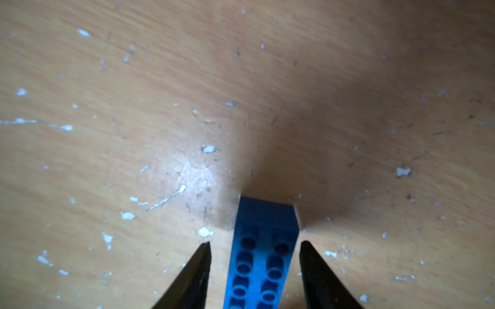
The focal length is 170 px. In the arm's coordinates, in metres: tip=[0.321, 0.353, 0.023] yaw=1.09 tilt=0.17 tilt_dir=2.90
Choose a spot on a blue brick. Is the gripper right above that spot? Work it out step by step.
Blue brick: pixel (267, 228)
Where the gripper would land: (251, 252)
Error right in the picture ≈ 0.007 m
Error up in the picture ≈ 0.021 m
Picture right, in the arm's axes = (cos(yaw), sin(yaw)) = (cos(1.09), sin(1.09)) = (0.462, 0.887)
Picture up, in the arm's axes = (-sin(yaw), cos(yaw)) = (-0.887, 0.462)
Move = error right × picture right + error up × picture up = 0.007 × (0.462, 0.887) + 0.021 × (-0.887, 0.462) = (-0.015, 0.016) m
Goal = tip + move = (0.321, 0.353) + (-0.015, 0.016) = (0.306, 0.369) m
Length of the move = √((-0.015)² + 0.016²) = 0.022 m
Lined up (within 0.02 m)? 0.022 ≥ 0.02, so no
